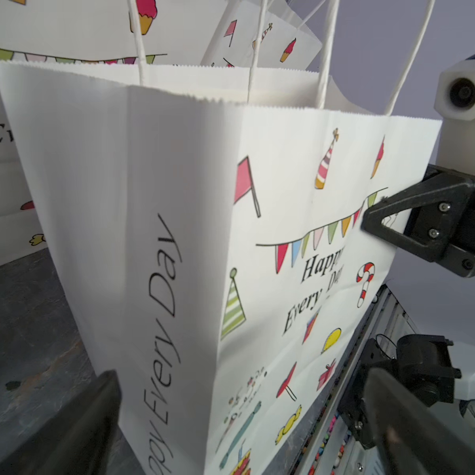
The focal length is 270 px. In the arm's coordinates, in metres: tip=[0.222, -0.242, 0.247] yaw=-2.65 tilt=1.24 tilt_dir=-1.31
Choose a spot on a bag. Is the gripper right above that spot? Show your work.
Bag: at (235, 295)
Where the gripper would land: (95, 439)
Error right in the image ≈ -0.009 m, after correcting for the viewing angle (in raw pixels, the point is right of the landing spot)
Error up in the image ≈ 0.025 m
Image right, in the arm's axes = (cos(yaw), sin(yaw)) = (cos(-2.65), sin(-2.65)) = (-0.882, -0.472)
Image up, in the arm's axes = (-sin(yaw), cos(yaw)) = (0.472, -0.882)
Move = error right * image right + error up * image up = -0.009 * (-0.882, -0.472) + 0.025 * (0.472, -0.882) = (0.020, -0.018) m
New position = tip + move = (0.222, -0.242) + (0.020, -0.018) = (0.242, -0.260) m
Distance to move = sqrt(0.020^2 + (-0.018)^2) = 0.027 m
Lined up (within 0.02 m)? 0.027 >= 0.02, so no
